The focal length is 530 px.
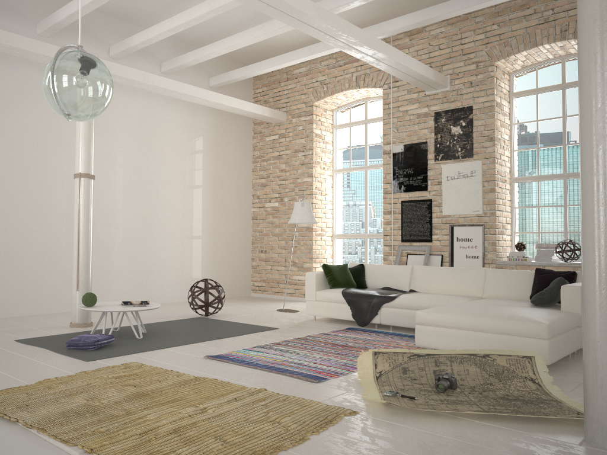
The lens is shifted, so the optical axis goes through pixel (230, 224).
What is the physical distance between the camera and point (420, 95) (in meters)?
8.47

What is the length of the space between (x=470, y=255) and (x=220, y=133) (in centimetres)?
508

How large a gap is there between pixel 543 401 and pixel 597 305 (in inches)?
43.8

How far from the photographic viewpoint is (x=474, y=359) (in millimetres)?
4070

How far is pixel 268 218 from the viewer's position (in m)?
10.6

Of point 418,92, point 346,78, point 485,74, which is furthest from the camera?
point 346,78

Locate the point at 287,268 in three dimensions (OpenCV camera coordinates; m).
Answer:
(1.11, 0.84, 10.26)

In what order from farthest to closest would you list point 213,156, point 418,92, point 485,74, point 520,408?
point 213,156
point 418,92
point 485,74
point 520,408

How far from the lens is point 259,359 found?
4767 millimetres

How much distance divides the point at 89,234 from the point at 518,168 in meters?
6.39

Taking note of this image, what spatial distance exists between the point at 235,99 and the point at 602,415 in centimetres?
764

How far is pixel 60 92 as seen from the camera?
363 cm

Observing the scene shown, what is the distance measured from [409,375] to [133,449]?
2.34m

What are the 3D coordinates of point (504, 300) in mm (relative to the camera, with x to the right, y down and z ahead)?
(3053, 839, 5887)

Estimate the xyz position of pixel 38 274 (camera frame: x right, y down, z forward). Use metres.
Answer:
(-2.80, 0.72, 7.70)

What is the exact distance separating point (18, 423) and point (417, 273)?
5.48 metres

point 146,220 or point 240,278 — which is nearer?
point 146,220

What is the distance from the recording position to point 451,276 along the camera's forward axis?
6687 mm

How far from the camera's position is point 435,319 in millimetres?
4935

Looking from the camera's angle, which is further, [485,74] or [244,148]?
[244,148]

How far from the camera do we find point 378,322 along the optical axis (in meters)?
6.54

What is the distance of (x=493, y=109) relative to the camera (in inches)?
302
